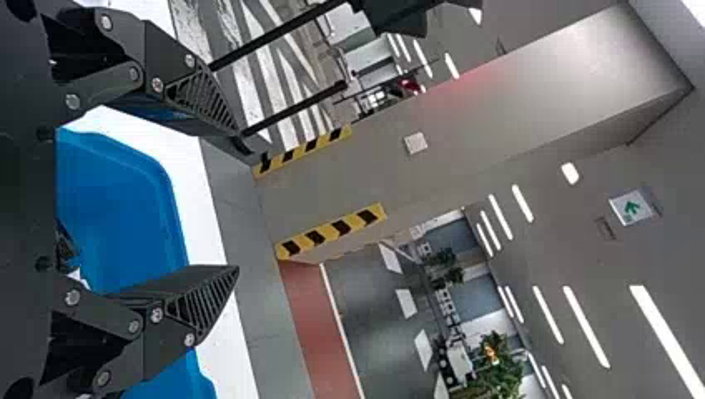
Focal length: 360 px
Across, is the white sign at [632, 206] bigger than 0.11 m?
yes
